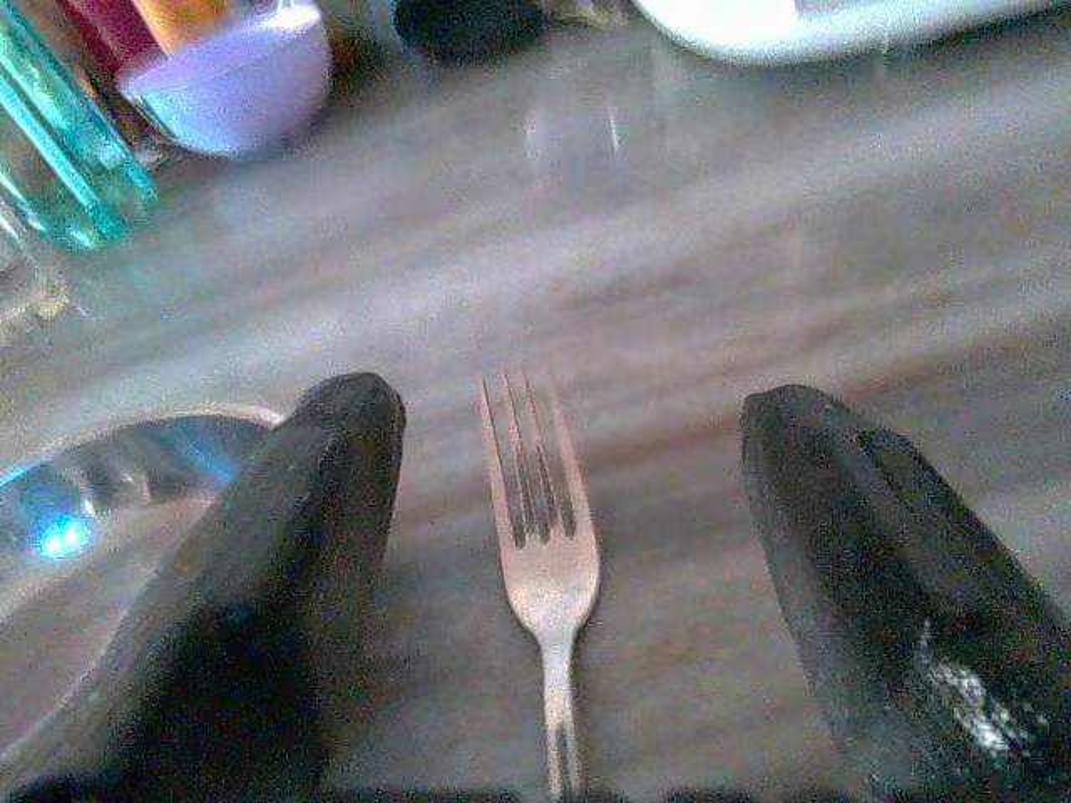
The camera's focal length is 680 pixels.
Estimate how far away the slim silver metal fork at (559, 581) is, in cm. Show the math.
True span ≈ 1.9 cm
Endpoints: (506, 588), (599, 576)
Span in pixels = sqrt((599 - 506)^2 + (588 - 576)^2) = 94 px
Distance = focal length * true span / span in pixels = 680 * 1.9 / 94 = 13.7 cm
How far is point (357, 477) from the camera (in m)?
0.076
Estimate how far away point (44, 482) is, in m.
0.168
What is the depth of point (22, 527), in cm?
16.9
